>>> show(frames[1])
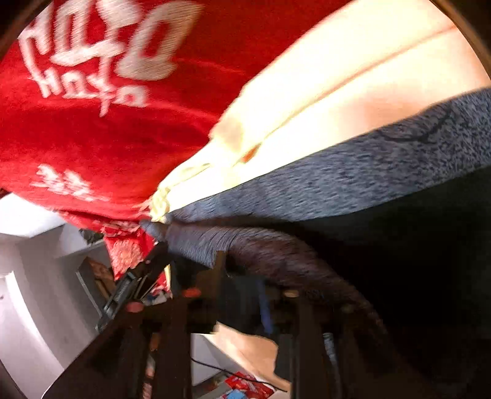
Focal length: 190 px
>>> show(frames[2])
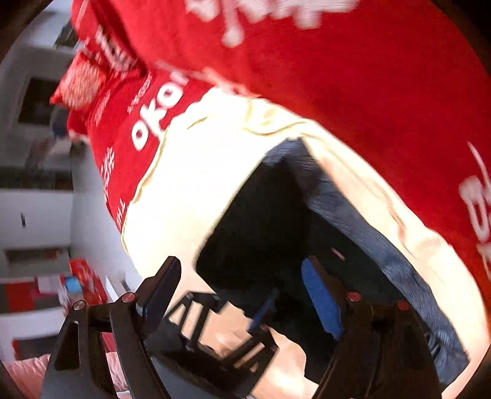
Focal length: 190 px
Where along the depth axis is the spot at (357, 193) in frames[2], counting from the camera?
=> It's 21.9 cm away.
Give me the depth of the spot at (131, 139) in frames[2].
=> 46.7 cm.
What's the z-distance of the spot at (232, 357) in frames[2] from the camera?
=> Depth: 14.5 cm.
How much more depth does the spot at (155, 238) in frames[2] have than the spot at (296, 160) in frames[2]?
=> Around 14.1 cm, I think.
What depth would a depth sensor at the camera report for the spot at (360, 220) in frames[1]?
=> Maybe 9.4 cm.
